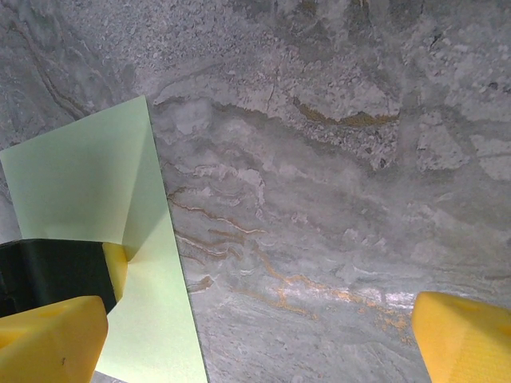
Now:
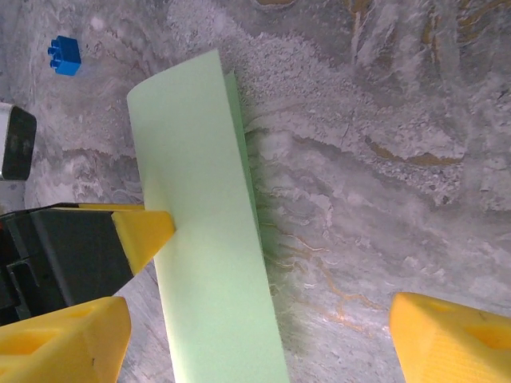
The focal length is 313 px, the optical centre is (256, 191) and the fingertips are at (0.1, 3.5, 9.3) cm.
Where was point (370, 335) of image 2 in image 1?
[314, 317]
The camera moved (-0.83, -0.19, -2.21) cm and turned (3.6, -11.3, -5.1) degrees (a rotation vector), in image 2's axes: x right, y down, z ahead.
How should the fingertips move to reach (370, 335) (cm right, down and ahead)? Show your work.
Same point in image 1: (314, 317)
Lens distortion: small
Without the rotation = (314, 317) rotated by (-3.6, 11.3, 5.1) degrees = (370, 356)
Disparity in y = 356 - 335 = 21 px
Pixels from centre = 356 - 191 = 165 px
Depth = (focal length · move down - pixels from centre · move ahead) / disparity = (313 · (-0.19) - 165 · (-2.21)) / 21 = (-59.47 - (-364.65)) / 21 = 305.18 / 21 = 14.5 cm
Right of the camera = (x - centre x) · depth / focal length = (370 - 256) · 14.5 / 313 = 5.3 cm
Down from the camera = (y - centre y) · depth / focal length = (335 - 191) · 14.5 / 313 = 6.7 cm
Offset = (right, down, depth) - fingertips = (5.3, 6.7, 14.5) - (0.1, 3.5, 9.3) = (5.2, 3.2, 5.2) cm
Would closing now pinch that exact spot? no
